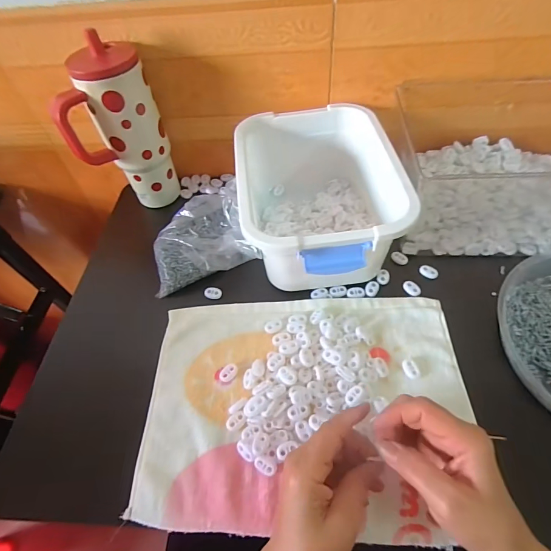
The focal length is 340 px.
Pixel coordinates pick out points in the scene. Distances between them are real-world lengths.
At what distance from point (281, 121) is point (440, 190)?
250 mm

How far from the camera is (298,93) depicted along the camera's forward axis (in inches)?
19.23

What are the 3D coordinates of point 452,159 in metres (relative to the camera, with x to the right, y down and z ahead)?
(0.260, -0.170, 0.503)

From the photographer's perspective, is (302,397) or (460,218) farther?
(460,218)

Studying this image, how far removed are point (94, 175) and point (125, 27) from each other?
0.309 m

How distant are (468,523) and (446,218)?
37.1cm

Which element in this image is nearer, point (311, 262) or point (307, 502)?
point (307, 502)

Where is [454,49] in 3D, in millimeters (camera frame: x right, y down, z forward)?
(230, -291, 440)

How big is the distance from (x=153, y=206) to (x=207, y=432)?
374 millimetres

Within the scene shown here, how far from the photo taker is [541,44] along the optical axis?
1.402ft

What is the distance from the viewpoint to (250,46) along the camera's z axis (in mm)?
443

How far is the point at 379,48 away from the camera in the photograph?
0.436 m

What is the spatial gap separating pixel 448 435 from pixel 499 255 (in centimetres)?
30.5

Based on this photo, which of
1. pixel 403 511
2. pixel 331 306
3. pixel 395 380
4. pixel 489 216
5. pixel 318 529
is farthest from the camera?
pixel 489 216

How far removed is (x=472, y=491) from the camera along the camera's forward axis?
23.7cm

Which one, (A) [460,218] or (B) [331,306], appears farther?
(A) [460,218]

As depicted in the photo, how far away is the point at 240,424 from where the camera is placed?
351mm

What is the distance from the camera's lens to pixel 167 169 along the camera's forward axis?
53.7 centimetres

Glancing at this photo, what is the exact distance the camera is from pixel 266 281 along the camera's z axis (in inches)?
17.79

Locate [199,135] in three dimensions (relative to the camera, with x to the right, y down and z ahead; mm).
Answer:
(-128, -237, 575)

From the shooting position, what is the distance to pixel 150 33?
0.436m

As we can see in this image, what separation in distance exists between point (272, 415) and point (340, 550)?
12.3 centimetres

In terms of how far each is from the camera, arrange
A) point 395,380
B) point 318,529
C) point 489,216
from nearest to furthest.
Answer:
point 318,529, point 395,380, point 489,216
